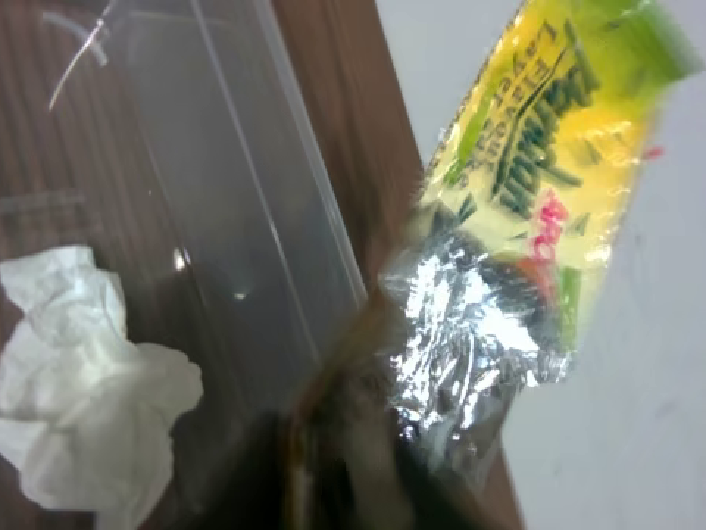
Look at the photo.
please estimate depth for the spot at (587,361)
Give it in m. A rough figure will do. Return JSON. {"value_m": 0.36}
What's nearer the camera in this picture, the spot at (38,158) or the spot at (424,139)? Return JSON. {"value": "spot at (38,158)"}
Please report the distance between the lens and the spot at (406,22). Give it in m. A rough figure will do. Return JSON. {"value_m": 0.40}
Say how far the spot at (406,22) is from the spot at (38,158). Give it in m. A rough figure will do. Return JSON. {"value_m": 0.32}
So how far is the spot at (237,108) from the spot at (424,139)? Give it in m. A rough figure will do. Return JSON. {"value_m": 0.25}
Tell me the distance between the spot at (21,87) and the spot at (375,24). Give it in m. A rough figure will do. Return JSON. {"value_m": 0.30}
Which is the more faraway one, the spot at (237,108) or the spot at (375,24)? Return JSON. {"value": "spot at (375,24)"}
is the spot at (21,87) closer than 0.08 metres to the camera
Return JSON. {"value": false}
